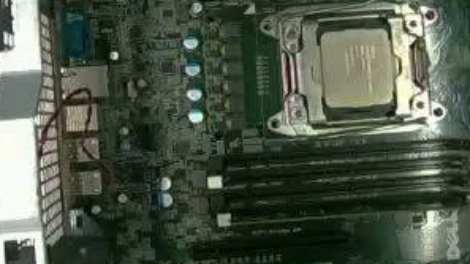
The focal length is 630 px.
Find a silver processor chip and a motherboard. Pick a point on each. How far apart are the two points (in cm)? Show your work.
Silver processor chip: pixel (360, 68), depth ≈ 35.2 cm
Motherboard: pixel (328, 132), depth ≈ 35.6 cm
Difference in the image plane ≈ 4.0 cm
Depth difference = 35.6 − 35.2 = 0.4 cm
Total distance = √(difference in the image plane² + depth difference²) = √(4.0² + 0.4²) = 4.0 cm
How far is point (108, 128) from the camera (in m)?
0.353
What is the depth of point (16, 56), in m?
0.221
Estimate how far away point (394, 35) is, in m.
0.354
